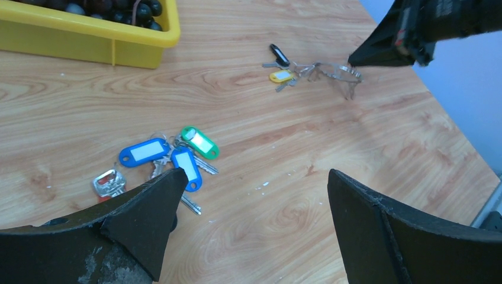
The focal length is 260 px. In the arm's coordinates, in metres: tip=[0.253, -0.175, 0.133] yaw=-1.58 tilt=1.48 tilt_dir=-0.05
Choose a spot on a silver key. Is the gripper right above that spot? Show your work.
Silver key: at (189, 201)
Where the gripper would land: (201, 228)
Gap right in the image ≈ -0.016 m
Gap up in the image ≈ 0.024 m
Image right, in the arm's axes = (cos(yaw), sin(yaw)) = (cos(-1.58), sin(-1.58)) = (-0.009, -1.000)
Image up, in the arm's axes = (-sin(yaw), cos(yaw)) = (1.000, -0.009)
Move = gap right × image right + gap up × image up = -0.016 × (-0.009, -1.000) + 0.024 × (1.000, -0.009) = (0.024, 0.016) m
Goal = tip + move = (0.253, -0.175) + (0.024, 0.016) = (0.277, -0.159) m
Distance to move = √(0.024² + 0.016²) = 0.029 m
Lined up (within 0.02 m)? 0.029 ≥ 0.02, so no
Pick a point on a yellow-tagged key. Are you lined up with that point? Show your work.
Yellow-tagged key: at (283, 75)
Where the gripper would land: (201, 228)
Gap right in the image ≈ 0.098 m
Gap up in the image ≈ 0.246 m
Image right, in the arm's axes = (cos(yaw), sin(yaw)) = (cos(-1.58), sin(-1.58)) = (-0.009, -1.000)
Image up, in the arm's axes = (-sin(yaw), cos(yaw)) = (1.000, -0.009)
Move = gap right × image right + gap up × image up = 0.098 × (-0.009, -1.000) + 0.246 × (1.000, -0.009) = (0.245, -0.100) m
Goal = tip + move = (0.253, -0.175) + (0.245, -0.100) = (0.498, -0.275) m
Distance to move = √(0.245² + (-0.100)²) = 0.265 m
Lined up (within 0.02 m)? 0.265 ≥ 0.02, so no
